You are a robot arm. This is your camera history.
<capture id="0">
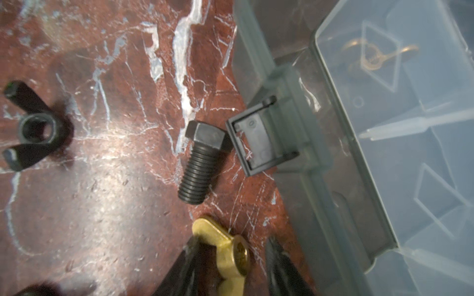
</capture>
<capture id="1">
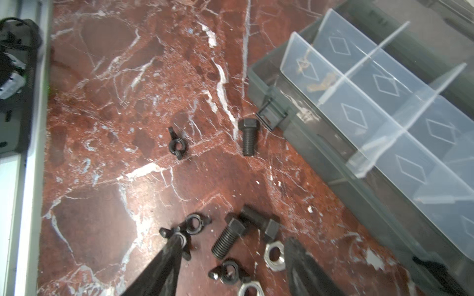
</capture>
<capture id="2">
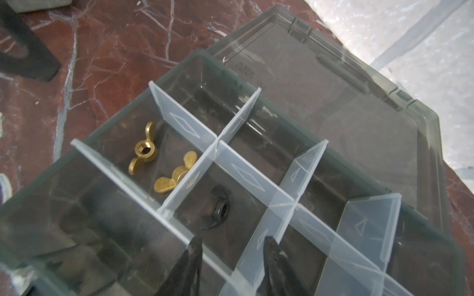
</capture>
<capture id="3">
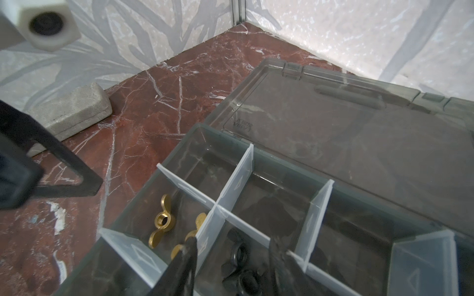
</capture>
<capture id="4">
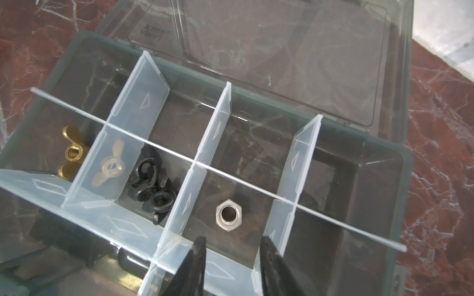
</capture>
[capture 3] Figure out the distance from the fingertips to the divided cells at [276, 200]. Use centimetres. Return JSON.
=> {"value_cm": 10.6}
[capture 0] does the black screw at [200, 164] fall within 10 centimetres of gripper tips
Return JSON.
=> {"value": true}
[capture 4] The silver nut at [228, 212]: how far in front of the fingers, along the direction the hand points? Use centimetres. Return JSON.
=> {"value_cm": 5.7}
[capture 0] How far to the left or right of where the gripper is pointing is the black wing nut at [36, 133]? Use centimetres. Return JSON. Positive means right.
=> {"right_cm": -10.7}
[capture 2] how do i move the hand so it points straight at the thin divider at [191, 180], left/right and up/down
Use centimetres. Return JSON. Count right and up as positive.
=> {"right_cm": -2.9, "up_cm": 1.2}
